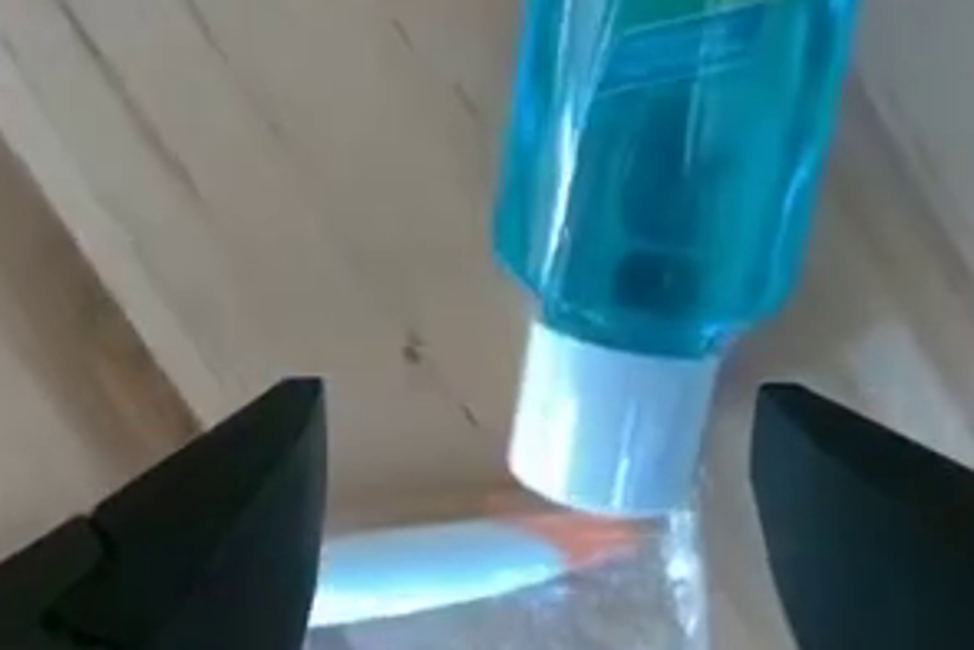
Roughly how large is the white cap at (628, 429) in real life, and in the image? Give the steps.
Actual size ≈ 2.2 cm
Edge pixels: (515, 408), (697, 442)
Size in pixels = √((697 - 515)² + (442 - 408)²) = 185 px
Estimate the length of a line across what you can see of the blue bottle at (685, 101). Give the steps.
Actual size ≈ 3.7 cm
Edge pixels: (520, 69), (831, 131)
Size in pixels = √((831 - 520)² + (131 - 69)²) = 317 px
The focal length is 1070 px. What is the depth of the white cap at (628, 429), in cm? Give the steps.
Distance = focal length · actual size / size in pixels = 1070 · 2.2 / 185 = 12.7 cm
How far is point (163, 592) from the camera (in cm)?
6.5
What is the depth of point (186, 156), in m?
0.140
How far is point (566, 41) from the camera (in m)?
0.120
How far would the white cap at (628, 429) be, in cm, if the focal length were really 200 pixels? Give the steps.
Distance = focal length · actual size / size in pixels = 200 · 2.2 / 185 = 2.4 cm
